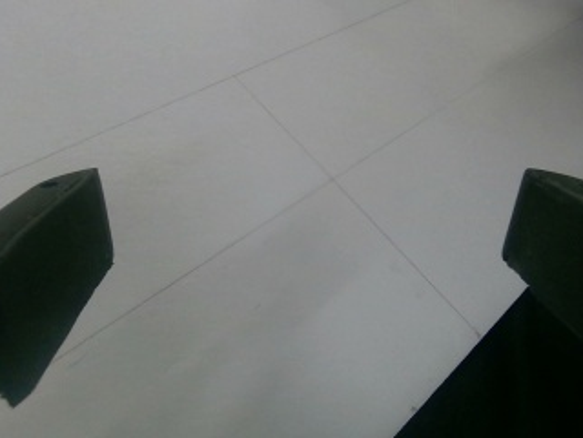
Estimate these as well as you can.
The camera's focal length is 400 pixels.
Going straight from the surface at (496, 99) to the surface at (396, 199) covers 12.4 cm.
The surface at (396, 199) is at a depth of 22.2 cm.
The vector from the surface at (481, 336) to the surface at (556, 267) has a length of 13.2 cm.
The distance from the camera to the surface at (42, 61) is 22.5 cm.
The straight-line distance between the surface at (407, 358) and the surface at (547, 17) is 33.0 cm.
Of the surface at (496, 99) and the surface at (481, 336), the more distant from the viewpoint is the surface at (496, 99).
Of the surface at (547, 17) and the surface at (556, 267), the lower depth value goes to the surface at (556, 267).
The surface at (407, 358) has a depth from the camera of 18.0 cm.
